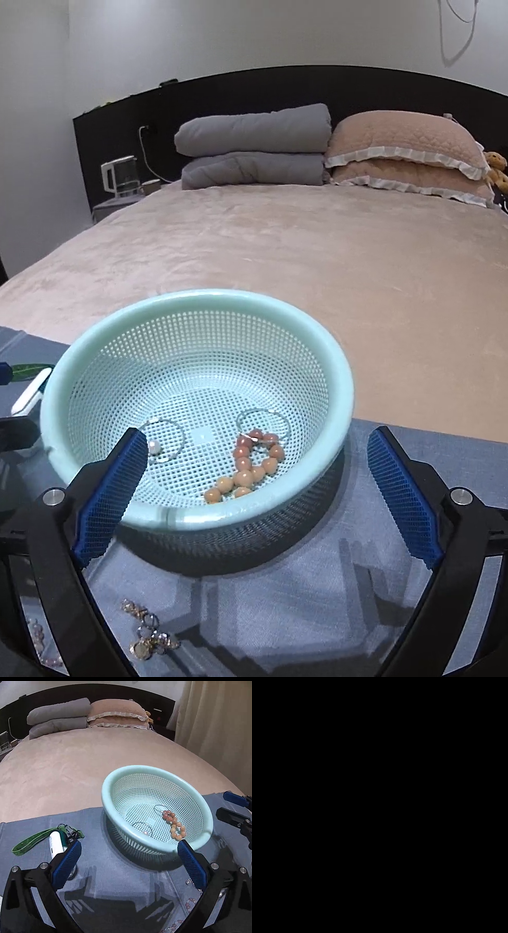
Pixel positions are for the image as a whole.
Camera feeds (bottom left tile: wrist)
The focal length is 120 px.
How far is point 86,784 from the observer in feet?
0.99

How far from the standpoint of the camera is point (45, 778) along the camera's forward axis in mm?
310

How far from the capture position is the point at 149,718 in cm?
130.2

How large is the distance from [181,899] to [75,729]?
123.8 cm

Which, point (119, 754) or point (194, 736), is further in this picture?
point (194, 736)

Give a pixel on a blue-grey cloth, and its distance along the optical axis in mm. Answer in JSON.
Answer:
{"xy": [109, 874], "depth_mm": 166}

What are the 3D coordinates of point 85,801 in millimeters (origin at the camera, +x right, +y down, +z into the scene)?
(-94, -12, 261)

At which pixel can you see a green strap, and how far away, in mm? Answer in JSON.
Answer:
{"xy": [33, 840], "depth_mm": 169}

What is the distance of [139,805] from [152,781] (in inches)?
2.67

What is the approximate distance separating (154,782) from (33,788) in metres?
0.34

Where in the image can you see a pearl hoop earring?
(144, 831)

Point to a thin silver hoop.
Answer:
[160, 808]

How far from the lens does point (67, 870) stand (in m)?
0.07

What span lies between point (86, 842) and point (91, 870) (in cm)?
5.2

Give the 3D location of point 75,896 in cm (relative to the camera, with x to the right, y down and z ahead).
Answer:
(-7.9, 13.7, 13.1)

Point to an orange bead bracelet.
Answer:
(174, 823)

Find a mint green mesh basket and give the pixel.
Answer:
(204, 816)

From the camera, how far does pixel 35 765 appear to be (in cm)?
36.3

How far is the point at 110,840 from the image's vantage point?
0.682 feet

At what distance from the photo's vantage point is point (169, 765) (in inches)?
18.55

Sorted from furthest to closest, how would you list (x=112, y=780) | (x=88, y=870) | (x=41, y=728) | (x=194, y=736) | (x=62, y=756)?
(x=194, y=736) → (x=41, y=728) → (x=62, y=756) → (x=112, y=780) → (x=88, y=870)

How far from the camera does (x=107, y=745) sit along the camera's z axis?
0.54 meters

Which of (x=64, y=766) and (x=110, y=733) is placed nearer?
(x=64, y=766)
